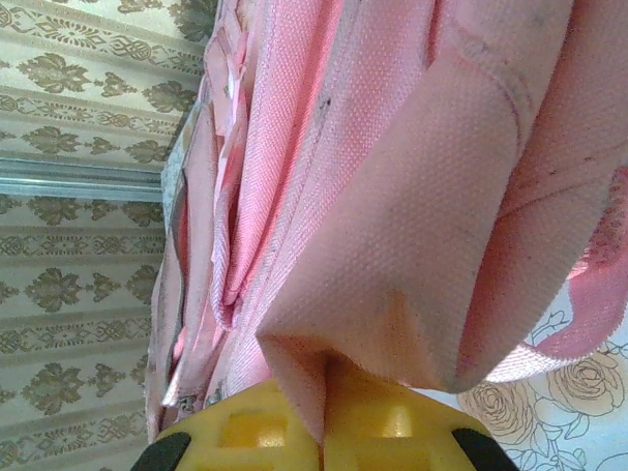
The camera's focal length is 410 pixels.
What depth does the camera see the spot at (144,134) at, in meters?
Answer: The spot at (144,134) sits about 0.624 m away.
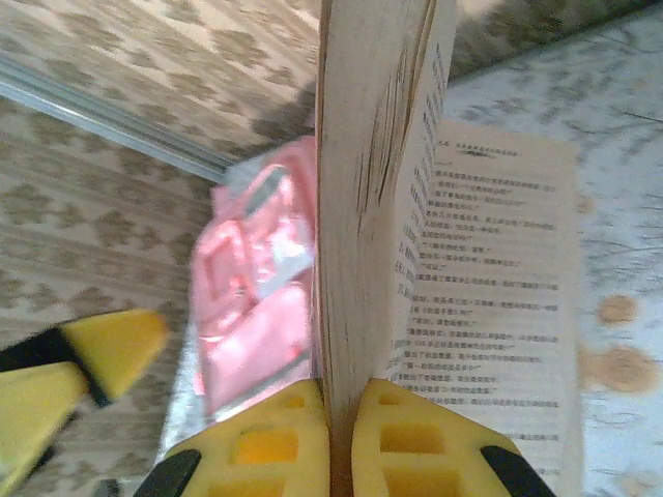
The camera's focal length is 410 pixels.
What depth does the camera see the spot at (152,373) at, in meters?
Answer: The spot at (152,373) sits about 0.767 m away.
